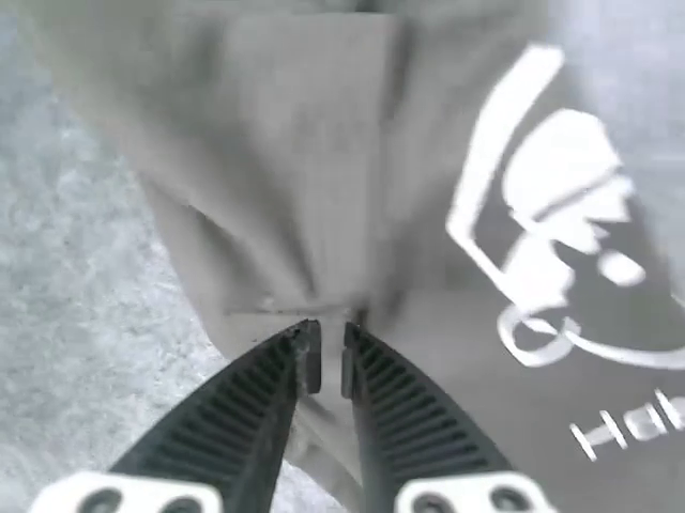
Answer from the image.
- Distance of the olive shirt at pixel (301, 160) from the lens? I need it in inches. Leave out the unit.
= 5.9
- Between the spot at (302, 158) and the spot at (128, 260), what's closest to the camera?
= spot at (302, 158)
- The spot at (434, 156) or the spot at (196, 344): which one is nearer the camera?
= spot at (434, 156)
